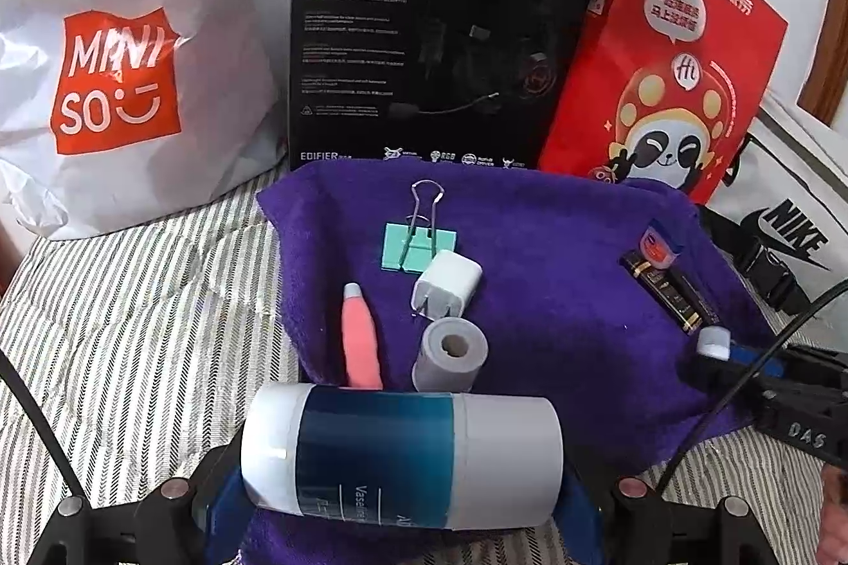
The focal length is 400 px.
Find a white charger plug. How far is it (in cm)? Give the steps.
Location: (447, 285)
Edges: (429, 318), (460, 256)
Size in pixels = sqrt((460 - 429)^2 + (318 - 256)^2) = 69 px
Real size: about 3.6 cm
Distance = focal length * real size / size in pixels = 400 * 3.6 / 69 = 20.9 cm
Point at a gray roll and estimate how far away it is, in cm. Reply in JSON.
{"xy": [451, 354], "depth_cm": 17.4}
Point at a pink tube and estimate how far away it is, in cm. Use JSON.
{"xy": [360, 334], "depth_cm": 18.5}
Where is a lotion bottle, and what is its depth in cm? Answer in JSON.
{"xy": [401, 452], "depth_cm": 8.5}
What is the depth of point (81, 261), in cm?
21.0
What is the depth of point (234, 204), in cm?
26.2
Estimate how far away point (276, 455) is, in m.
0.084
